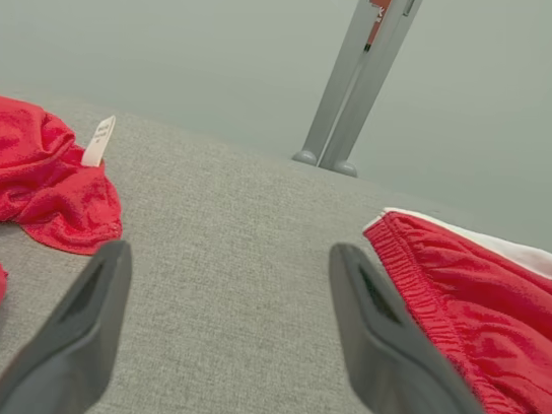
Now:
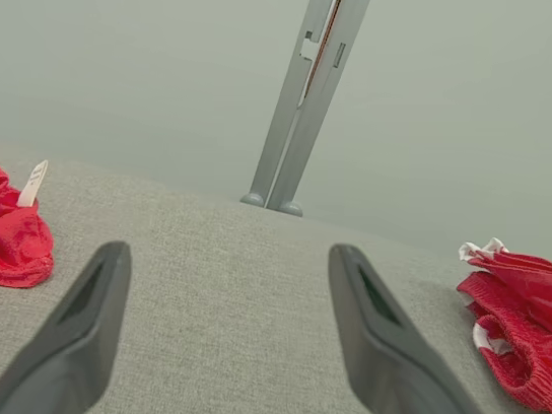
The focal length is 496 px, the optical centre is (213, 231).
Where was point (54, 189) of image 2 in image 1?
[114, 145]
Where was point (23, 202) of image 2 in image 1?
[88, 161]
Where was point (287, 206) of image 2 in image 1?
[341, 165]
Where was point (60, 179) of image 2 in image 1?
[120, 134]
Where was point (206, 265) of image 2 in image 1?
[279, 234]
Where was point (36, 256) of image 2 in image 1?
[104, 221]
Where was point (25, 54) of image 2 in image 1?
out of view
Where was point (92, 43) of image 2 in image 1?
out of view
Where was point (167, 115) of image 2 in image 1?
[220, 64]
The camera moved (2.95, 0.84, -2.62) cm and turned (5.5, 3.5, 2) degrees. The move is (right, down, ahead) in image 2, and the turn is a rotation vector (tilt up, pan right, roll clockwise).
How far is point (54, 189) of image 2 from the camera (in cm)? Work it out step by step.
Same point in image 1: (114, 145)
Lens distortion: small
Corrected for the turn = (114, 145) rotated by (-5.5, -3.5, -2) degrees = (81, 197)
Shift in x = 81 − 54 = 27 px
Pixels from centre = 81 − 213 = -132 px
Depth = (focal length × move right − pixels from centre × move ahead) / shift = (496 × 2.95 − (-132) × (-2.62)) / 27 = (1463.2 − 345.84) / 27 = 1117.36 / 27 = 41.4 cm
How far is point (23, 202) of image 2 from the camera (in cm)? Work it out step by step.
Same point in image 1: (88, 161)
Lens distortion: small
Corrected for the turn = (88, 161) rotated by (-5.5, -3.5, -2) degrees = (55, 213)
Shift in x = 55 − 23 = 32 px
Pixels from centre = 55 − 213 = -158 px
Depth = (focal length × move right − pixels from centre × move ahead) / shift = (496 × 2.95 − (-158) × (-2.62)) / 32 = (1463.2 − 413.96) / 32 = 1049.24 / 32 = 32.8 cm
